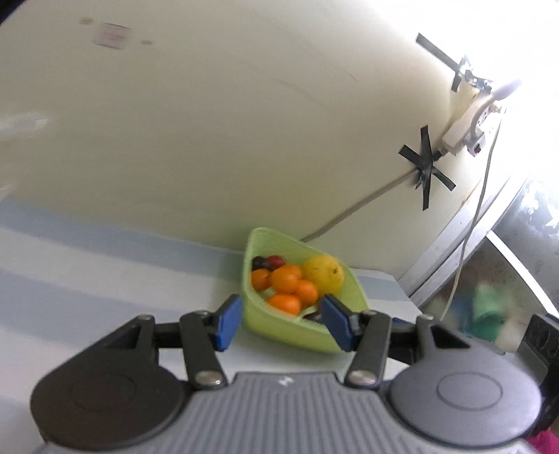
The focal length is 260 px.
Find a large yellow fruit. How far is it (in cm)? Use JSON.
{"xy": [323, 274], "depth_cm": 34.9}
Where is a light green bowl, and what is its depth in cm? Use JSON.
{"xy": [287, 325], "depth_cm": 24.8}
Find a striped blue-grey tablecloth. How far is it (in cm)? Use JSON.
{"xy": [87, 279], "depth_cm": 20.4}
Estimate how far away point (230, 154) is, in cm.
29.1
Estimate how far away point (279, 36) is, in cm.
21.2
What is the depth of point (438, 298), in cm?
63.4
